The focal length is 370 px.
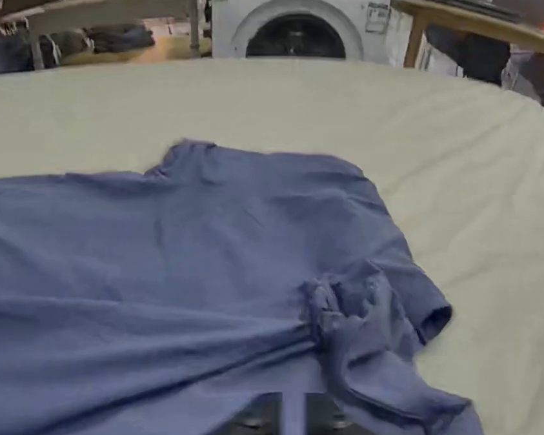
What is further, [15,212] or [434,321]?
[15,212]

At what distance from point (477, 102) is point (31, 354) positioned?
2.665 ft

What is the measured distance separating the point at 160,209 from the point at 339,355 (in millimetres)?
202

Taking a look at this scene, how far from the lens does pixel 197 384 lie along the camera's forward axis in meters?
0.19

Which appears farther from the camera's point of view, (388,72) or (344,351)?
(388,72)

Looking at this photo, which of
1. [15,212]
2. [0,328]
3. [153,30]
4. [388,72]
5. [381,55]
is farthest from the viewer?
[153,30]

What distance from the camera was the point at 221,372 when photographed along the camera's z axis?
19.8 centimetres

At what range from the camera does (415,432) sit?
150 millimetres

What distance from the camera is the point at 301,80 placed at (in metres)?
0.66

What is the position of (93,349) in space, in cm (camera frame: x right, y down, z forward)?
(-11.0, 7.9, 19.9)

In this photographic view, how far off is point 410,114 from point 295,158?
290 millimetres

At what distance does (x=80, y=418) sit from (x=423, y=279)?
0.753 feet

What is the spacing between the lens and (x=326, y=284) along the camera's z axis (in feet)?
0.77

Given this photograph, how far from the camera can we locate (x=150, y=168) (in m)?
0.39

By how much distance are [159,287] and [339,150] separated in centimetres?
27.2

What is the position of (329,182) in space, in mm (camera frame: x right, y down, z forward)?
(51, -31, 326)

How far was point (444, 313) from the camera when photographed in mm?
217

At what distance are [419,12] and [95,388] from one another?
1.30 meters

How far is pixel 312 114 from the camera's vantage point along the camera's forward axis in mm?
520

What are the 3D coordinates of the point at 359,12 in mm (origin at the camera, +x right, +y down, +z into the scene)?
(276, -675, 1065)

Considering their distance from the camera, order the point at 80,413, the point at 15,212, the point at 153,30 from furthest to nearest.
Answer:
the point at 153,30
the point at 15,212
the point at 80,413

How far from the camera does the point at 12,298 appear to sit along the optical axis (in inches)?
8.69

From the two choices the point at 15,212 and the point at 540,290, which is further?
the point at 15,212
